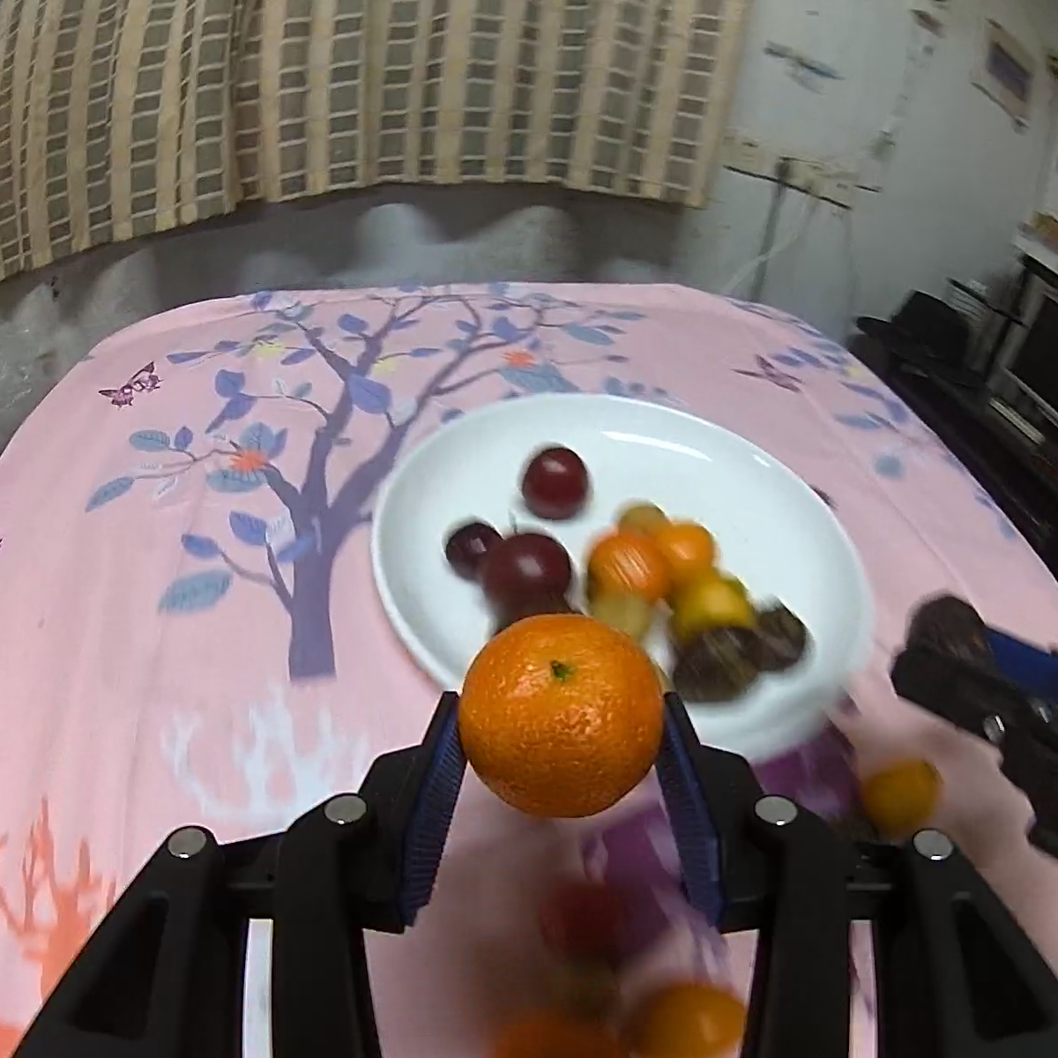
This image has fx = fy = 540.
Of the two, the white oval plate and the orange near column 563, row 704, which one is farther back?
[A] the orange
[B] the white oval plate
B
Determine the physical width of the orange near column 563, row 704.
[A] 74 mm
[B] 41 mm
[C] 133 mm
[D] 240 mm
B
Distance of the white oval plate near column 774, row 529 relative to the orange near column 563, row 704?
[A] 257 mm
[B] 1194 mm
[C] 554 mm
A
